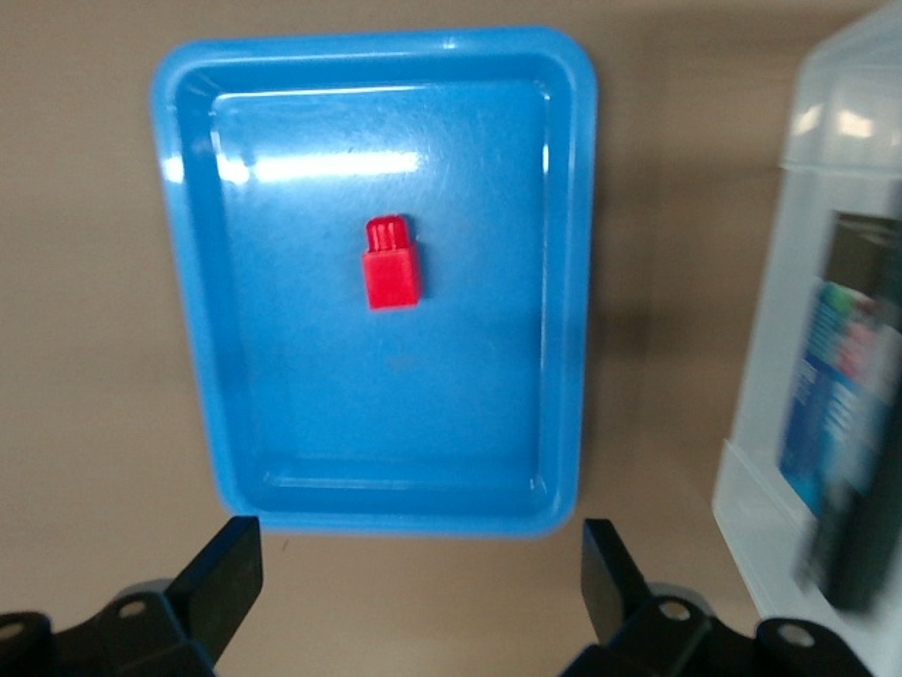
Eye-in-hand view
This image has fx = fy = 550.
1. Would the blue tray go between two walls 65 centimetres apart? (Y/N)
Y
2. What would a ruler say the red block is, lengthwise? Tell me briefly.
close to 5.6 centimetres
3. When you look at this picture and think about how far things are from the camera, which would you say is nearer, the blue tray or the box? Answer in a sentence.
That would be the box.
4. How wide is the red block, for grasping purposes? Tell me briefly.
Roughly 3.4 centimetres.
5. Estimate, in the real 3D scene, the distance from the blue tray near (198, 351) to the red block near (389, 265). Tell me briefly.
Somewhere around 15.0 centimetres.
